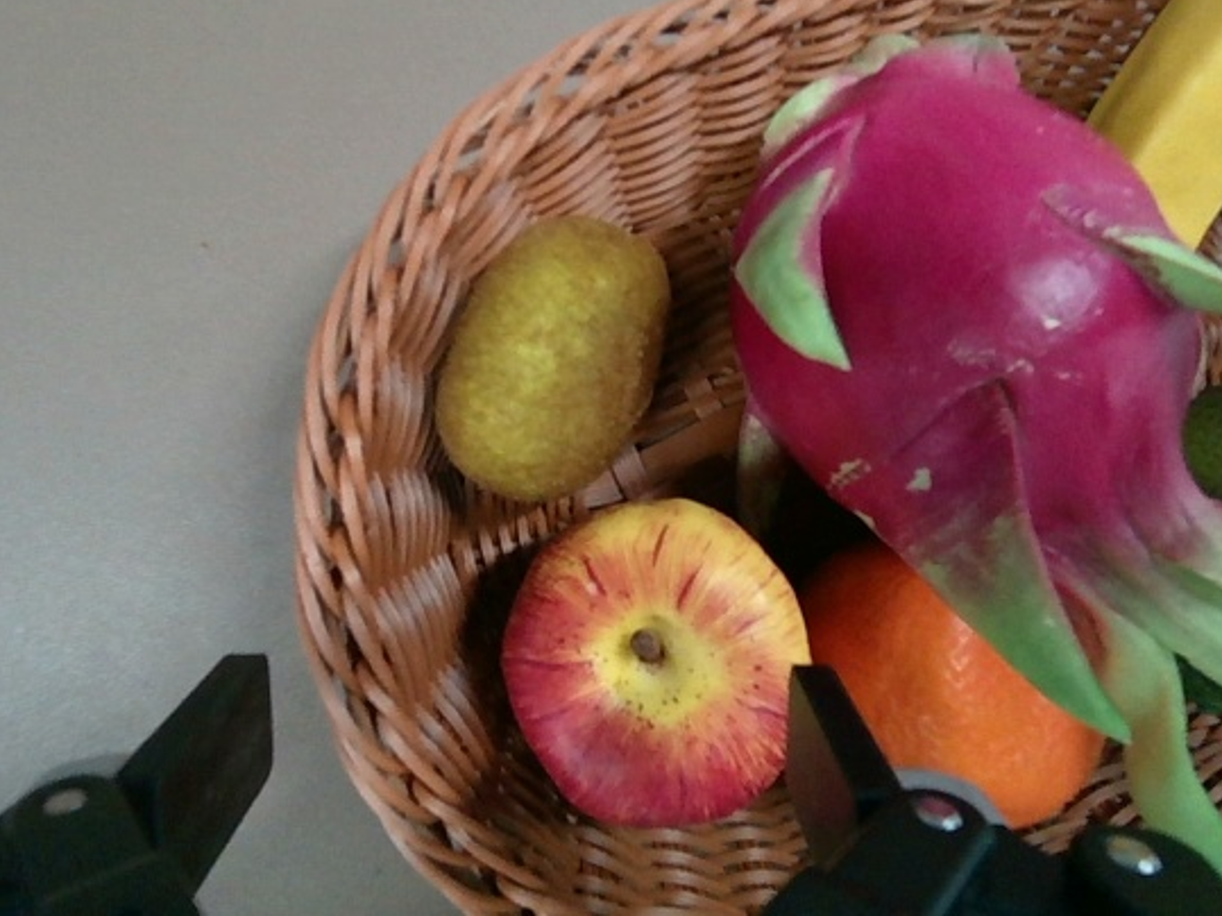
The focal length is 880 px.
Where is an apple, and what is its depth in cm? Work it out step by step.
Pixel: (656, 638)
Opposite edges: (613, 509), (702, 821)
Size in the image = √((702 − 613)² + (821 − 509)²) = 324 px
Real size ≈ 6.7 cm
Depth = focal length × real size ÷ size in the image = 880 × 6.7 ÷ 324 = 18.2 cm
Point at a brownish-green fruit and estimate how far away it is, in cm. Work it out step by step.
Pixel: (545, 382)
Opposite edges: (510, 495), (597, 220)
Size in the image = √((597 − 510)² + (495 − 220)²) = 288 px
Real size ≈ 6.6 cm
Depth = focal length × real size ÷ size in the image = 880 × 6.6 ÷ 288 = 20.2 cm
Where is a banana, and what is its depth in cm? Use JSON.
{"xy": [1204, 89], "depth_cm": 22.4}
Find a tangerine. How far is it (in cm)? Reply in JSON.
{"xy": [944, 701], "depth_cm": 19.2}
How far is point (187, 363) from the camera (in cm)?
24.5
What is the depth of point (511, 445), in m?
0.19
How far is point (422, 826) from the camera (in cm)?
18.3
